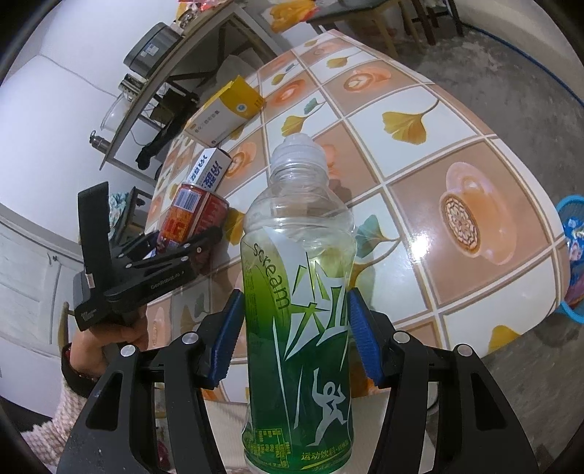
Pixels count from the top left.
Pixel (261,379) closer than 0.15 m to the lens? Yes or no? yes
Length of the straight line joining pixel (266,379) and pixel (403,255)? 0.107 m
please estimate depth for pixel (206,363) 0.066 m
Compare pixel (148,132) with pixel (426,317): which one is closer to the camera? pixel (426,317)
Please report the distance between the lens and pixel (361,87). 0.206 m
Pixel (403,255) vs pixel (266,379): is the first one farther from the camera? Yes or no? yes
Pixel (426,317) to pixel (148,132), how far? 2.046 m
